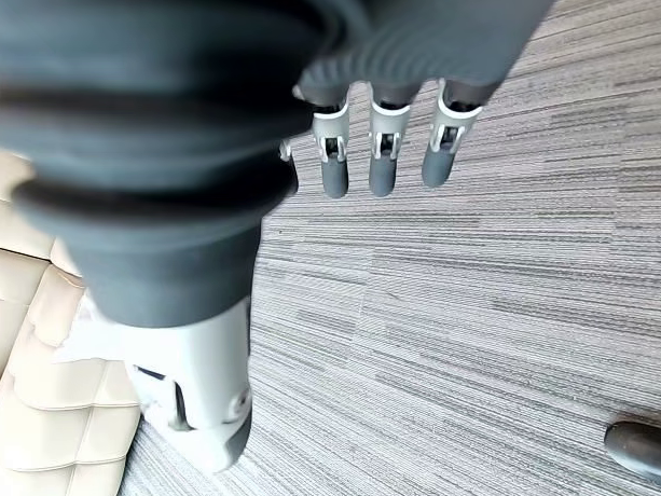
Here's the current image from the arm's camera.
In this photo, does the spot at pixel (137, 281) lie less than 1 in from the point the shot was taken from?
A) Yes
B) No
B) No
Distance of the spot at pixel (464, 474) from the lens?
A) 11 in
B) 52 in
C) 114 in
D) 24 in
D) 24 in
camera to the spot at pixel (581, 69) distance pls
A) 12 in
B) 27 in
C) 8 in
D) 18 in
B) 27 in
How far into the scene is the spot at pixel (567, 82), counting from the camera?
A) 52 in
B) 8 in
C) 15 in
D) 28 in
D) 28 in
